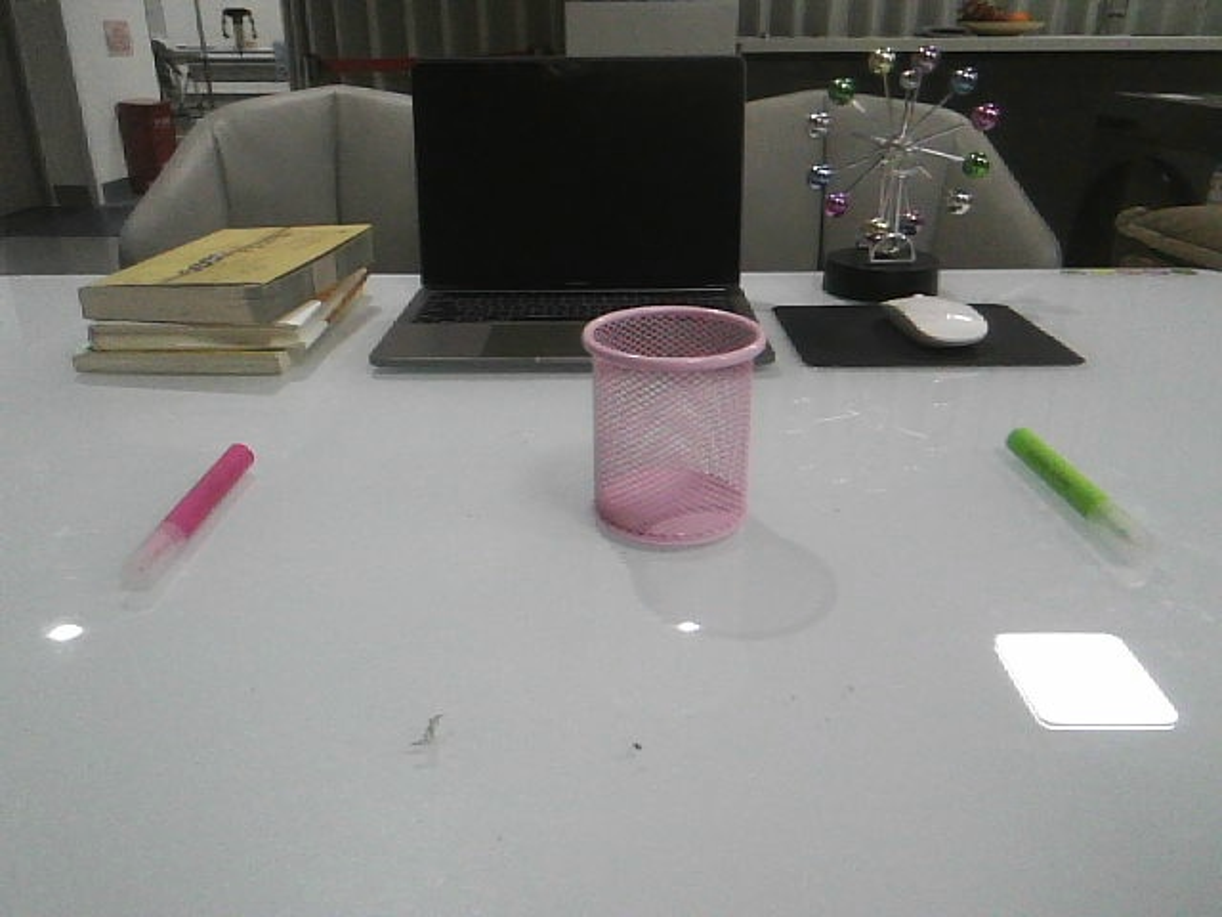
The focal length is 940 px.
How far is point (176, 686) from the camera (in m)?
0.37
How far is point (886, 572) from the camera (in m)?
0.45
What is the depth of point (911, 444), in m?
0.58
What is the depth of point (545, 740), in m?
0.34
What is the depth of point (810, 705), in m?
0.36
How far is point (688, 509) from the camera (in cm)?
45.3
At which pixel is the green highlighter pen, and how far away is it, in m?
(1028, 447), 0.535 m
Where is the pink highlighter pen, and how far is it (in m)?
(199, 507), 0.481 m
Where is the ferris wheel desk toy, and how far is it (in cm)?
(884, 268), 86.8 cm
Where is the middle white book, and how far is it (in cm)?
(300, 327), 70.5 cm
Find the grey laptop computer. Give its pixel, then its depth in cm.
(558, 195), 86.9 cm
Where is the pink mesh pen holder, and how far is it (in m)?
(673, 384), 0.427 m
